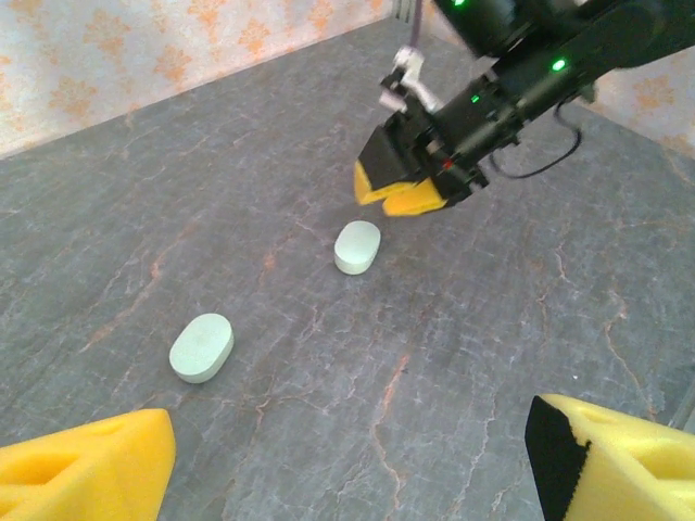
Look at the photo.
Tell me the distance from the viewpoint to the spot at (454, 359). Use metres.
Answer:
0.385
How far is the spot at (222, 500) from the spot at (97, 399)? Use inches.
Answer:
5.3
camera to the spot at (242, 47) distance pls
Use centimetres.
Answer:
67.7
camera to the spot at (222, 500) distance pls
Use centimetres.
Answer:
30.6
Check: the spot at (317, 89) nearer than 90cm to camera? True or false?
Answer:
True.
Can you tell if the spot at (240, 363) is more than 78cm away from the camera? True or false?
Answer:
False.
